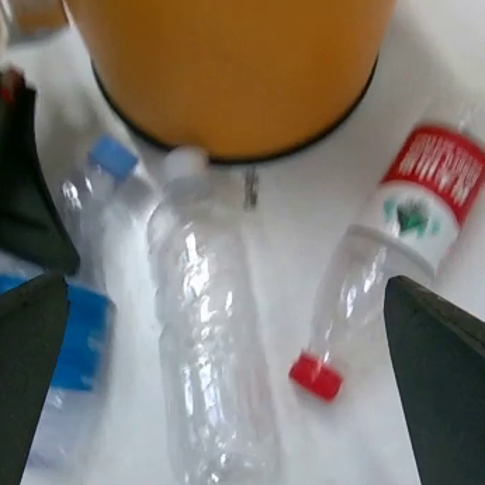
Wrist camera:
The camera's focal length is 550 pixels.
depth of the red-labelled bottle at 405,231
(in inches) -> 13.4
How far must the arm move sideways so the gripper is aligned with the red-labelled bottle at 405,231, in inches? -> 4.1 right
